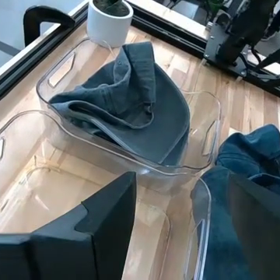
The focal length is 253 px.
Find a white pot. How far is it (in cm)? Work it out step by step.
Location: (108, 19)
Endpoints: (87, 24), (130, 24)
Apparent size = 130 - 87 = 43 px
True size ~ 9.6 cm
Depth = focal length * true size / apparent size = 253 * 9.6 / 43 = 56.5 cm
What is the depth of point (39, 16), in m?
0.53
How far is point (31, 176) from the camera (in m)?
0.37
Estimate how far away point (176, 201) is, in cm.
42.1
